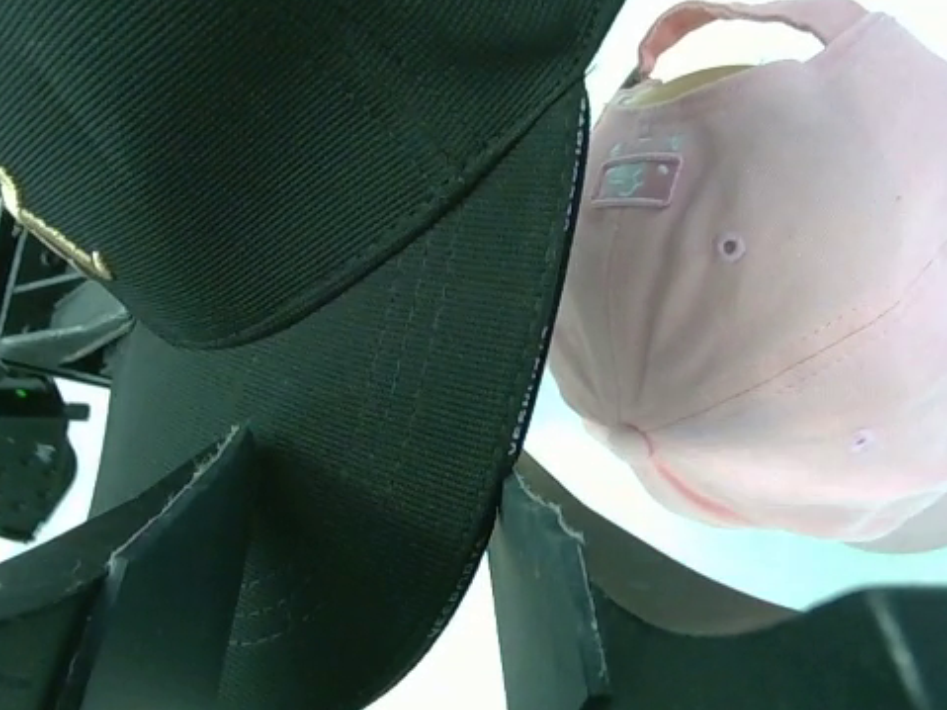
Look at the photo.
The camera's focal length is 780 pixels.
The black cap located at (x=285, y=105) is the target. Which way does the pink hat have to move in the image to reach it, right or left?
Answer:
Left
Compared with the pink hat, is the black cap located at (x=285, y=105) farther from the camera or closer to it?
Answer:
Closer
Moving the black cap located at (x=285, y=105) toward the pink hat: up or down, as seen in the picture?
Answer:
Down
